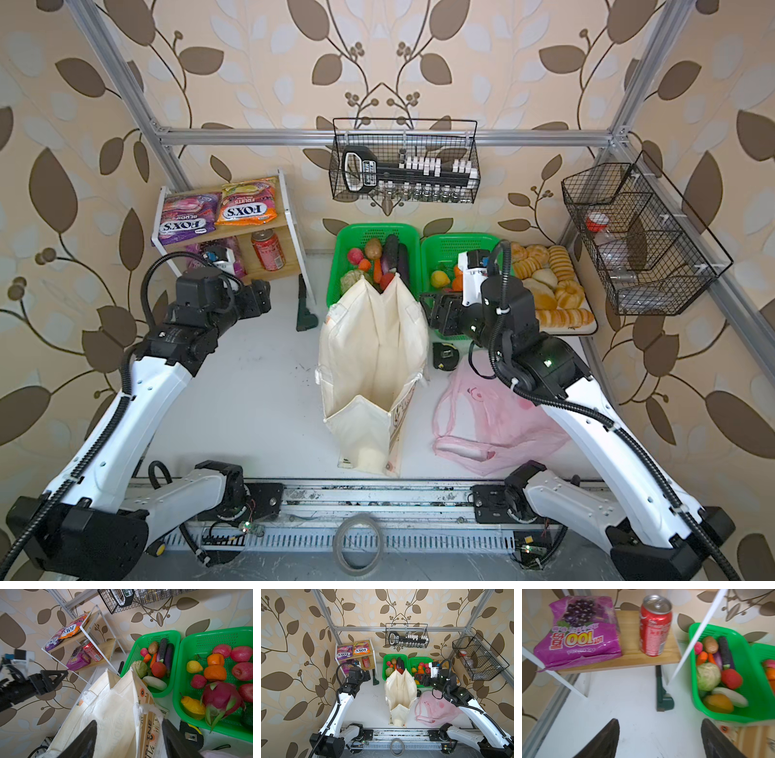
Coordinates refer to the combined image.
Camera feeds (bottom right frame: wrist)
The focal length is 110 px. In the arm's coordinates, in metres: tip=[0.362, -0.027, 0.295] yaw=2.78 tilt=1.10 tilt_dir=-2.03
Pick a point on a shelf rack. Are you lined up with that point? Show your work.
Shelf rack: pixel (630, 637)
Going straight down, the gripper lands at: (643, 740)
Gap right in the image: about -0.062 m
Gap up in the image: about 0.216 m
Image right, in the arm's axes = (cos(yaw), sin(yaw)) = (cos(2.78), sin(2.78)) = (-0.935, 0.354)
Image up, in the arm's axes = (-sin(yaw), cos(yaw)) = (-0.354, -0.935)
Move = gap right * image right + gap up * image up = -0.062 * (-0.935, 0.354) + 0.216 * (-0.354, -0.935) = (-0.018, -0.224) m
Goal = tip + move = (0.362, -0.027) + (-0.018, -0.224) = (0.344, -0.251) m
Distance to move = sqrt((-0.018)^2 + (-0.224)^2) = 0.225 m
Lined up (within 0.02 m)? 0.225 >= 0.02, so no
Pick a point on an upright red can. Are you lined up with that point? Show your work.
Upright red can: pixel (655, 625)
Going straight down, the gripper lands at: (643, 740)
Gap right in the image: about -0.004 m
Gap up in the image: about 0.149 m
Image right, in the arm's axes = (cos(yaw), sin(yaw)) = (cos(2.78), sin(2.78)) = (-0.935, 0.354)
Image up, in the arm's axes = (-sin(yaw), cos(yaw)) = (-0.354, -0.935)
Move = gap right * image right + gap up * image up = -0.004 * (-0.935, 0.354) + 0.149 * (-0.354, -0.935) = (-0.049, -0.141) m
Goal = tip + move = (0.362, -0.027) + (-0.049, -0.141) = (0.313, -0.168) m
Distance to move = sqrt((-0.049)^2 + (-0.141)^2) = 0.149 m
Lined up (within 0.02 m)? 0.149 >= 0.02, so no
